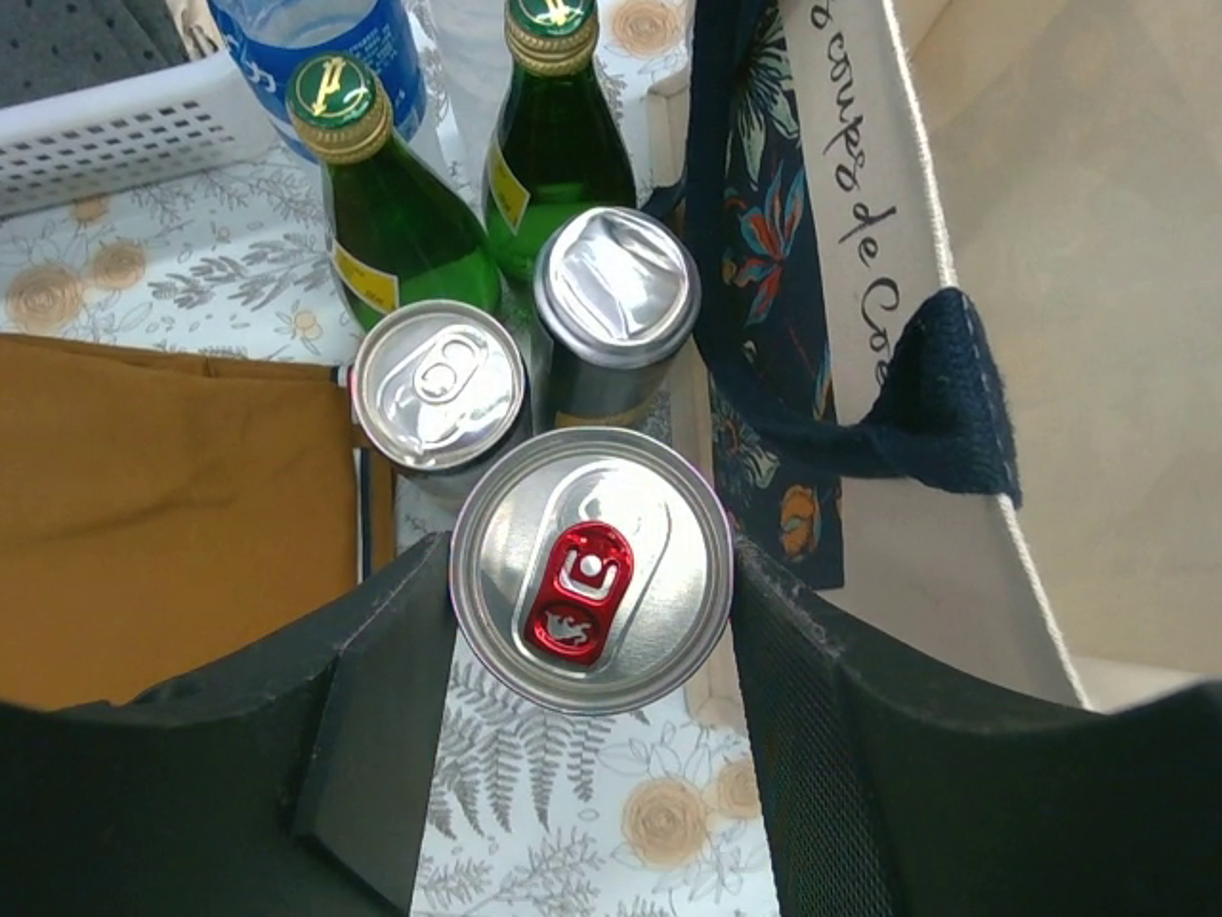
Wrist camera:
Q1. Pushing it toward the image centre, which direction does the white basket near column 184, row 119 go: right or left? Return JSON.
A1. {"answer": "right"}

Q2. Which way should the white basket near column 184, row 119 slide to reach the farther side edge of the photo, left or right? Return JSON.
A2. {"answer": "right"}

